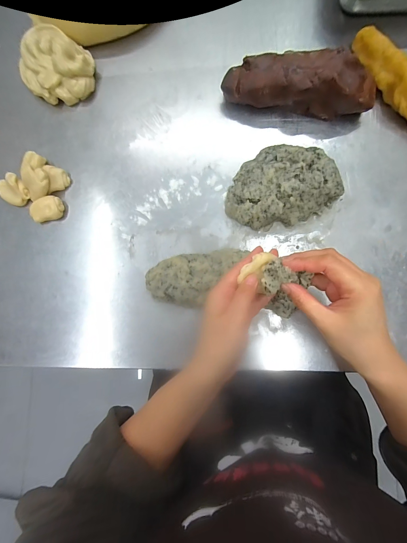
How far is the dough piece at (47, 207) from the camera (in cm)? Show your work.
Endpoints: (29, 208), (65, 208)
Actual span ≈ 5.4 cm
Span in the image = 65 − 29 = 36 px
Focal length ≈ 250 px
Depth = focal length × actual span ÷ span in the image = 250 × 5.4 ÷ 36 = 37.5 cm
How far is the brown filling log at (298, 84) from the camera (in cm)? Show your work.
Endpoints: (221, 91), (375, 82)
Actual span ≈ 20.8 cm
Span in the image = √((375 − 221)² + (91 − 82)²) = 154 px
Depth = focal length × actual span ÷ span in the image = 250 × 20.8 ÷ 154 = 33.8 cm
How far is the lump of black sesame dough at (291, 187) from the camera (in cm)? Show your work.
Endpoints: (227, 191), (343, 191)
Actual span ≈ 15.6 cm
Span in the image = 343 − 227 = 116 px
Depth = focal length × actual span ÷ span in the image = 250 × 15.6 ÷ 116 = 33.6 cm
